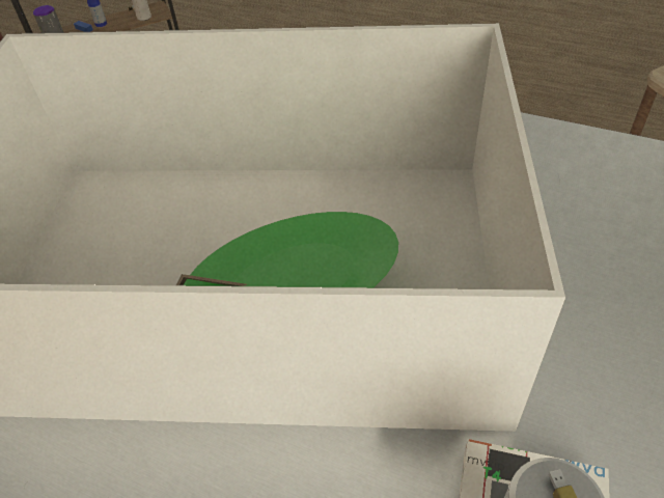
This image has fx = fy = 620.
The actual distance between the surface at (x=551, y=495) and the surface at (x=455, y=285) is close to 34 centimeters.
The camera sees the surface at (x=288, y=100) at a depth of 81 centimeters.
The range from the camera to the surface at (x=517, y=63) is 240 centimeters.
The depth of the surface at (x=551, y=495) is 43 centimeters.
